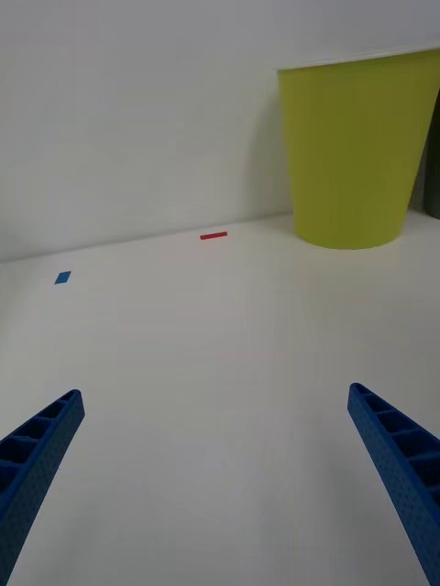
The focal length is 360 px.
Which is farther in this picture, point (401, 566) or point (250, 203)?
point (250, 203)

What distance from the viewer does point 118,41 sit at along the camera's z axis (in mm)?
488

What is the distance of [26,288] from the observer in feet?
1.739

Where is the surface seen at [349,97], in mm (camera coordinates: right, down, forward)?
(142, -214, 387)

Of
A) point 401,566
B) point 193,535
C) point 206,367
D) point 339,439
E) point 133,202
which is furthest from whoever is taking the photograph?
point 133,202

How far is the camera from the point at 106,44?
0.487 m

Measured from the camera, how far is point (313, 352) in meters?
0.343

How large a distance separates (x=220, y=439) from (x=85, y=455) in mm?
104

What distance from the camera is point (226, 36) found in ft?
1.641

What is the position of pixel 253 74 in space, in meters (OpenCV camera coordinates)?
(0.051, -0.325, 0.527)

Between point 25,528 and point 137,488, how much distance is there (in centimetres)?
15.6

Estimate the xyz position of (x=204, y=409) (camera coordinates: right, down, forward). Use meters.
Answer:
(-0.011, 0.095, 0.298)

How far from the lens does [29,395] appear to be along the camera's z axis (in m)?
0.338

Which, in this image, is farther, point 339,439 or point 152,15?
point 152,15

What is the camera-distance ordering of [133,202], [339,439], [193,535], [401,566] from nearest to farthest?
[401,566]
[193,535]
[339,439]
[133,202]

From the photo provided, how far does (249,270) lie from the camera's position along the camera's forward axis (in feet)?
1.616

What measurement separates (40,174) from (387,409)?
0.599 meters

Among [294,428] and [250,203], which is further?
[250,203]

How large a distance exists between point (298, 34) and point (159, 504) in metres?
0.604

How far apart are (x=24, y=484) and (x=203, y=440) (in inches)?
7.22

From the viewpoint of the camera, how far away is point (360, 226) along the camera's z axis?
48.3cm

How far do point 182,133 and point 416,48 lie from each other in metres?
0.320

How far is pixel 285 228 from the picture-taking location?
23.54 inches
